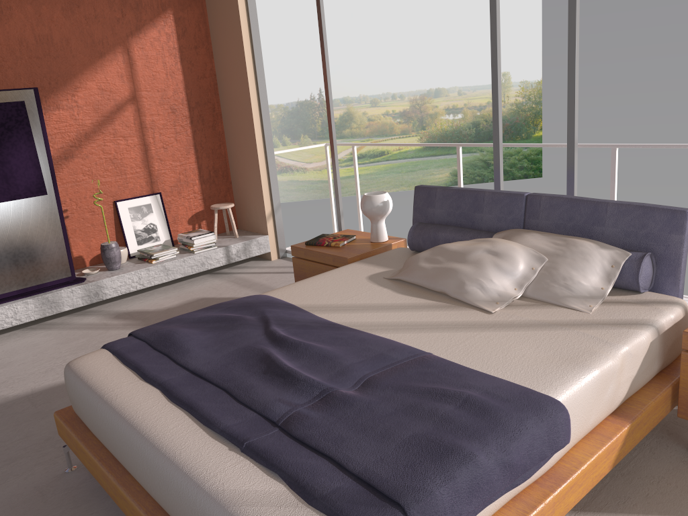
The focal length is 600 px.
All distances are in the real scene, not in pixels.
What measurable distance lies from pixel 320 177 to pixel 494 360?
2092cm

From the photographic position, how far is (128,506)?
6.92ft

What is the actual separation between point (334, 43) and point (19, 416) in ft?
66.2

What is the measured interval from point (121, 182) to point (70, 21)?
143 centimetres

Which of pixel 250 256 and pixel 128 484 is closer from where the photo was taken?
pixel 128 484

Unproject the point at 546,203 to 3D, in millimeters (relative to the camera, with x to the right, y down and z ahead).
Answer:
(1101, -294, 3239)

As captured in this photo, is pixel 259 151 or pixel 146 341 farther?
pixel 259 151

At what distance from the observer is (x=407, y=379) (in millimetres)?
2133

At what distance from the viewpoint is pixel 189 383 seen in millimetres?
2285

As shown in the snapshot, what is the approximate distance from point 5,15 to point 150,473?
4399 mm

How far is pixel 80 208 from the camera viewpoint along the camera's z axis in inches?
211

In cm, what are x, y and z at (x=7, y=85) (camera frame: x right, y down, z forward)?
(-274, -140, 485)

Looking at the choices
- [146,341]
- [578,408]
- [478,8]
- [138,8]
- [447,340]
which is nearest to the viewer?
[578,408]

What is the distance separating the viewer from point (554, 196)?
3.21 metres

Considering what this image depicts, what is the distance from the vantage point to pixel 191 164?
601 centimetres

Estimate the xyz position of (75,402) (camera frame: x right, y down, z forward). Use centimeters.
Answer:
(-114, 61, 253)

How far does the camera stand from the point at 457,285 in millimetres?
2924

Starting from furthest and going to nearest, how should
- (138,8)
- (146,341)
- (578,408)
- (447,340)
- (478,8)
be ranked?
(478,8) → (138,8) → (146,341) → (447,340) → (578,408)

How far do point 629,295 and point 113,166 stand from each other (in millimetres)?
4519

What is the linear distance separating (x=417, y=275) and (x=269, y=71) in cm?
2009

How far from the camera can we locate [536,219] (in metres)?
3.29

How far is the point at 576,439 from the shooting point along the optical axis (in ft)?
6.87

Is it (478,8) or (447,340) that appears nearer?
(447,340)
